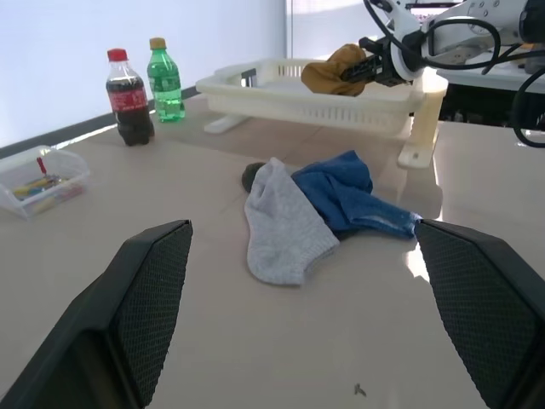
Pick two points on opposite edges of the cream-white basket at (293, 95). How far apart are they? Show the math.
True size ≈ 39.0 cm
Endpoints: (202, 79), (436, 121)
Size in pixels = √((436 - 202)² + (121 - 79)²) = 238 px
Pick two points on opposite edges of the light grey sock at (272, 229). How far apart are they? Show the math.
True size ≈ 8.1 cm
Endpoints: (247, 248), (310, 204)
Size in pixels = √((310 - 247)² + (248 - 204)²) = 77 px
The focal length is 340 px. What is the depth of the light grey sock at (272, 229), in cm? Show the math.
Depth = focal length · true size / size in pixels = 340 · 8.1 / 77 = 35.8 cm
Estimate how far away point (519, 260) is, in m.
0.07
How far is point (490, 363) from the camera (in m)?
0.07
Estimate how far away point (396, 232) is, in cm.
36.0
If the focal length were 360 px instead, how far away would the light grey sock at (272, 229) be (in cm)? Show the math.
Depth = focal length · true size / size in pixels = 360 · 8.1 / 77 = 37.9 cm
